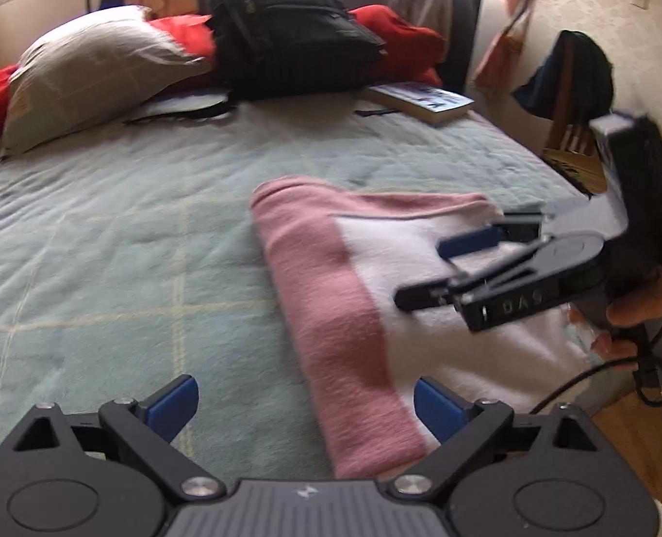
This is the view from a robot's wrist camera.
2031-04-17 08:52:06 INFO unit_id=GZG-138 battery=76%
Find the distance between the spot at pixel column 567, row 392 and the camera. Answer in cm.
22.4 cm
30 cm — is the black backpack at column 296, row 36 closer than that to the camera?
No
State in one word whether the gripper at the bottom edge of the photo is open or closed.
Open
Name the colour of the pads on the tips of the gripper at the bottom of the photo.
Dark blue
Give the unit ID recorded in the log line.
GZG-138
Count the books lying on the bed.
There is one book on the bed.
